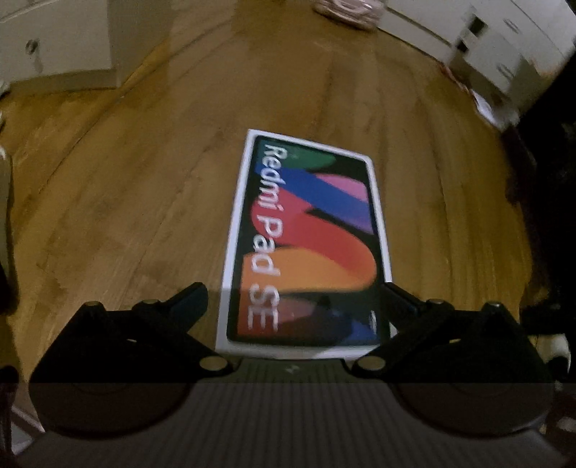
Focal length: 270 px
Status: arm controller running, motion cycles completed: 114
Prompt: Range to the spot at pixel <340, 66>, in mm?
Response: 581 mm

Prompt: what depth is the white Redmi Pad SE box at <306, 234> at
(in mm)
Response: 286 mm

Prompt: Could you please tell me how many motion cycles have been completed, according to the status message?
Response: 114 cycles

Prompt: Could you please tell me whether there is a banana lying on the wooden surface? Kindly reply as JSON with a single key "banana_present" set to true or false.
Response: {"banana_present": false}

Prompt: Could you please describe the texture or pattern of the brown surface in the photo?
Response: It has a wood-grain pattern with a slightly shiny finish.

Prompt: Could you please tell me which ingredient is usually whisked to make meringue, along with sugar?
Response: Egg whites

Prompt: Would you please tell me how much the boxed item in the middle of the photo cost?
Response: I'm afraid the photo doesn't show what it cost, so I can't tell.

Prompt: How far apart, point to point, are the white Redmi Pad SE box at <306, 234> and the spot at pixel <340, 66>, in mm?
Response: 526 mm

